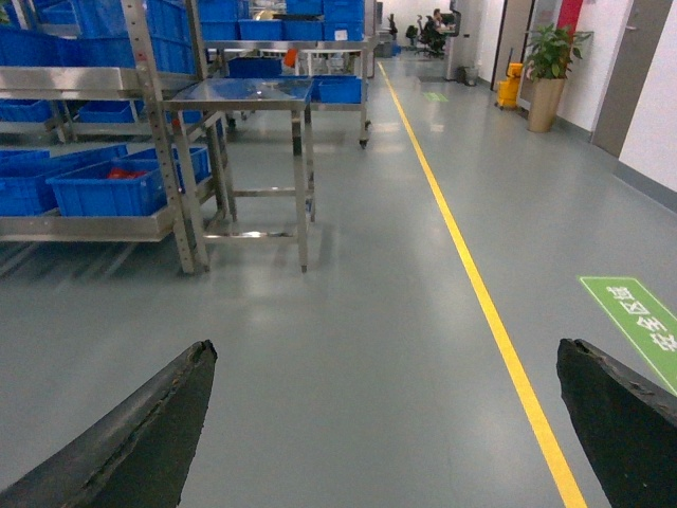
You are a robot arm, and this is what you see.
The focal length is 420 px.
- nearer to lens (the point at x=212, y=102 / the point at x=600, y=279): the point at x=212, y=102
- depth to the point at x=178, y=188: 1.77 m
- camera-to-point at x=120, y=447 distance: 0.07 m
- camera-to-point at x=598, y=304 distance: 1.82 m
